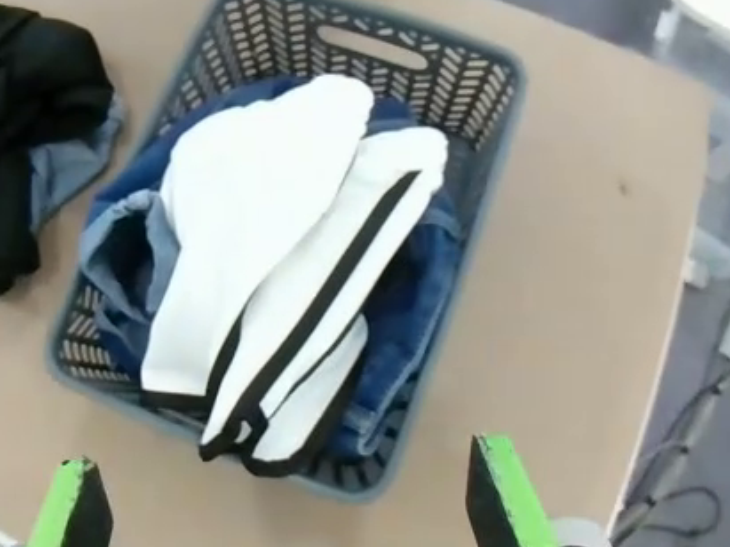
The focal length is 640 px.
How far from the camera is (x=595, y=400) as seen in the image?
18.97 inches

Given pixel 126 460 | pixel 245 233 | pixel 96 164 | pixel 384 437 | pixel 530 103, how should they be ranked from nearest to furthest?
pixel 245 233
pixel 384 437
pixel 126 460
pixel 96 164
pixel 530 103

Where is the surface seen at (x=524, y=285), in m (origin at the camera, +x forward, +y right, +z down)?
(0.501, 0.126, 0.009)

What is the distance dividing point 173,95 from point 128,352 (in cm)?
17.3

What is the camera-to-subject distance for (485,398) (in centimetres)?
48.1

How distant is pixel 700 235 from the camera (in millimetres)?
1357

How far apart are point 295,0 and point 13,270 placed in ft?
0.944

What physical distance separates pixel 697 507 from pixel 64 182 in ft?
4.771

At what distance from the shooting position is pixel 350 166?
0.374m

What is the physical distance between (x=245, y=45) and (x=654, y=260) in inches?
14.85

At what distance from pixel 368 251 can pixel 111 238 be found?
0.473ft

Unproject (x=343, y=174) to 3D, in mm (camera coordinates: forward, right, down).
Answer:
(338, -11, -52)

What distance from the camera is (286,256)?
1.056 feet

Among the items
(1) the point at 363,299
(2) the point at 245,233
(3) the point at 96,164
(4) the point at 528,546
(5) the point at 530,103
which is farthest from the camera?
(5) the point at 530,103

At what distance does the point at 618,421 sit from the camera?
1.569ft

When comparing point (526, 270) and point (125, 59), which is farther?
point (125, 59)

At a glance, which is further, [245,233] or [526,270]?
[526,270]

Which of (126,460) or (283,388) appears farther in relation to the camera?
(126,460)

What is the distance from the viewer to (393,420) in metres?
0.363

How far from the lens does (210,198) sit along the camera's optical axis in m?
0.335

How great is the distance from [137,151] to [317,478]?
0.230 m

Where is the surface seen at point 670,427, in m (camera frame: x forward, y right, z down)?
(1.356, 0.712, 0.346)

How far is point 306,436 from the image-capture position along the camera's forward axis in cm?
34.7
